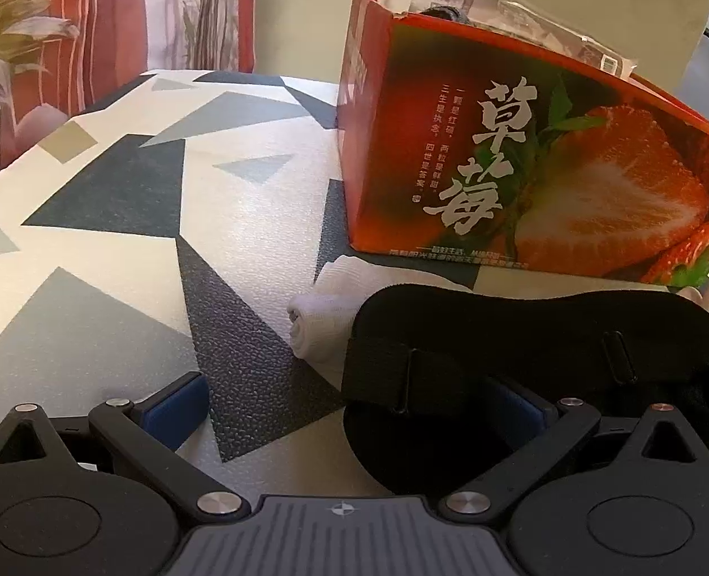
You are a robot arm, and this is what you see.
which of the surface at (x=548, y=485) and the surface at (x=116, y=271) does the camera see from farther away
The surface at (x=116, y=271)

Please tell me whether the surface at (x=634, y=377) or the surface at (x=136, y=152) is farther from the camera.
The surface at (x=136, y=152)

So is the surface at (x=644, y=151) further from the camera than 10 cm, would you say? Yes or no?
Yes

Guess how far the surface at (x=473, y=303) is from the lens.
15.7 cm

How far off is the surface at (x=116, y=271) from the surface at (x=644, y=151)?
29.6 cm

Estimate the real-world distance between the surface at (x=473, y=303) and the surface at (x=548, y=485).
10.1 cm

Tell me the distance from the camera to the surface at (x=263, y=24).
136.8 cm

